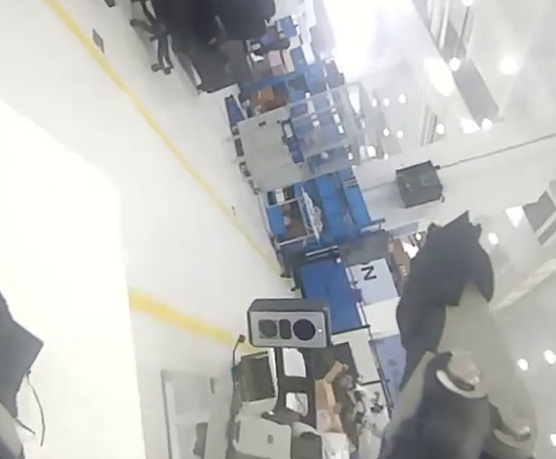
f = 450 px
How far away from the viewer does the spot at pixel (435, 410) sit?
The camera is 8 centimetres from the spot at pixel (435, 410).
Report the depth value at the spot at pixel (411, 48).
Maybe 679 centimetres.
The spot at pixel (348, 175) closer than the spot at pixel (51, 130)? True or false?
False
Please report the distance between the lens and the spot at pixel (200, 183).
Roughly 391 centimetres.
how far between the spot at pixel (200, 183) and the spot at pixel (250, 102)
Roughly 279 centimetres.
Distance between the spot at pixel (435, 410) and the spot at pixel (411, 48) please
The distance is about 744 centimetres.
How far from the spot at pixel (348, 175) is the spot at pixel (51, 130)?
roughly 525 centimetres
How far away does the spot at pixel (427, 134) sit from the point where this was shot?
724 centimetres or so.
